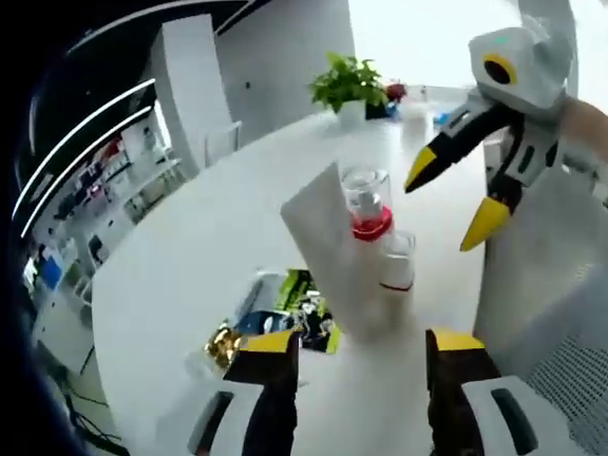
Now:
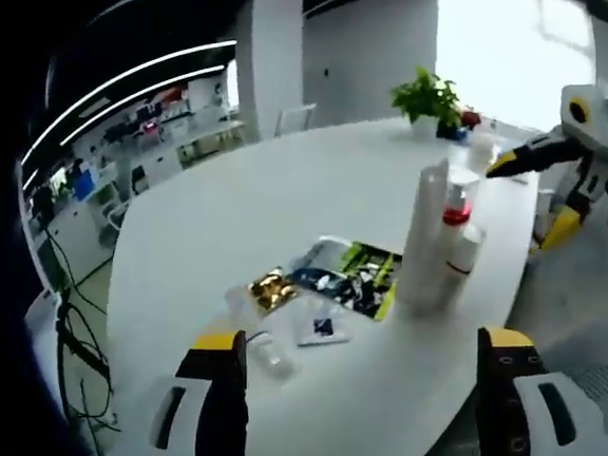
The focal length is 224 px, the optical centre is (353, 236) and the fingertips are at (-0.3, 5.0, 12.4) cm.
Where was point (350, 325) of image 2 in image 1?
[304, 365]
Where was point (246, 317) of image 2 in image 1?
[208, 382]
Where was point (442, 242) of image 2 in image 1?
[364, 263]
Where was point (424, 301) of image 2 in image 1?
[373, 323]
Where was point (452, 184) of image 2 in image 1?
[354, 193]
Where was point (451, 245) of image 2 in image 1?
[377, 263]
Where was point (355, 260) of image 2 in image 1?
[294, 291]
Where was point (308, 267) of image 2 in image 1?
[252, 312]
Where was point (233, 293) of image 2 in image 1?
[192, 359]
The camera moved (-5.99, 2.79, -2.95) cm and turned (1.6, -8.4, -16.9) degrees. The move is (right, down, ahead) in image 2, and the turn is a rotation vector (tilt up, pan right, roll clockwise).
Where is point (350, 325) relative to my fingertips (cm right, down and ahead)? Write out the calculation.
In image 1: (304, 365)
Lens distortion: too large to triangulate
Estimated depth ≈ 25.0 cm
Right of the camera ≈ -0.3 cm
Down from the camera ≈ 10.5 cm
Offset = (right, down, depth) − fingertips = (-0.3, 10.5, 25.0) − (-0.3, 5.0, 12.4) = (0.0, 5.5, 12.6) cm
Between the fingers? no
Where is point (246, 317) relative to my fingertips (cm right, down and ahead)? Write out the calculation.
In image 1: (208, 382)
Lens distortion: too large to triangulate
Estimated depth ≈ 22.2 cm
Right of the camera ≈ -12.2 cm
Down from the camera ≈ 9.2 cm
Offset = (right, down, depth) − fingertips = (-12.2, 9.2, 22.2) − (-0.3, 5.0, 12.4) = (-11.9, 4.2, 9.8) cm
Between the fingers? no
